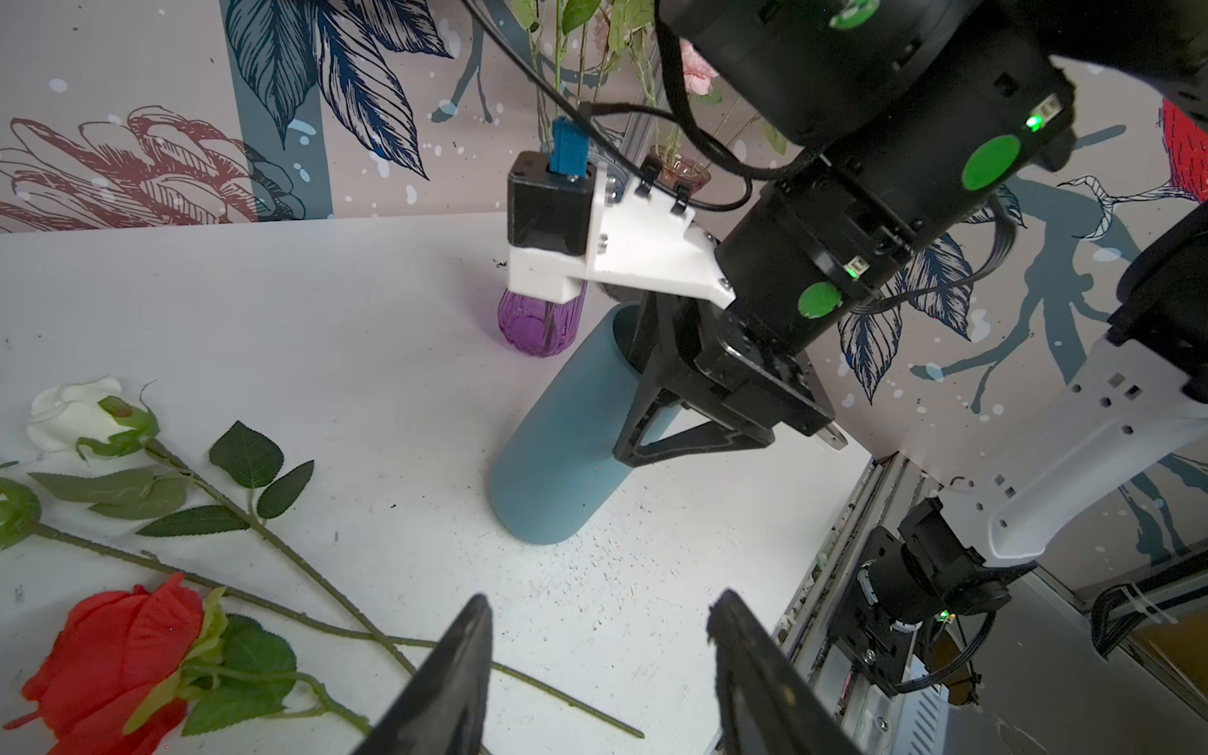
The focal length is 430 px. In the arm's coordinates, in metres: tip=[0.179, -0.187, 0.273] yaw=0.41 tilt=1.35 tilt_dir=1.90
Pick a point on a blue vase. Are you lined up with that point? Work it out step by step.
Blue vase: at (555, 470)
Going straight down, the gripper lands: below the picture
Offset right in the picture ≈ 0.024 m
Offset up in the picture ≈ 0.154 m
Picture right, in the arm's axes = (cos(yaw), sin(yaw)) = (cos(0.41), sin(0.41)) = (0.917, 0.399)
Picture up, in the arm's axes = (-sin(yaw), cos(yaw)) = (-0.399, 0.917)
Move = offset right * picture right + offset up * picture up = 0.024 * (0.917, 0.399) + 0.154 * (-0.399, 0.917) = (-0.039, 0.151) m
Goal = tip + move = (0.179, -0.187) + (-0.039, 0.151) = (0.140, -0.036) m
Length of the move = sqrt((-0.039)^2 + 0.151^2) = 0.156 m
Lined up (within 0.02 m)? 0.156 >= 0.02, so no
